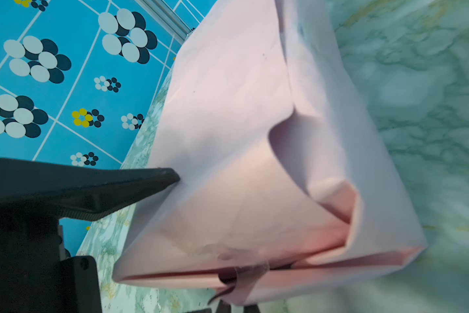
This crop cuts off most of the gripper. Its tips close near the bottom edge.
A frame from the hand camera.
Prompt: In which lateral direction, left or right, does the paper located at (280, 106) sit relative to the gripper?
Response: right

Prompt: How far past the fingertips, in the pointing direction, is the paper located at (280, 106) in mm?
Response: 17

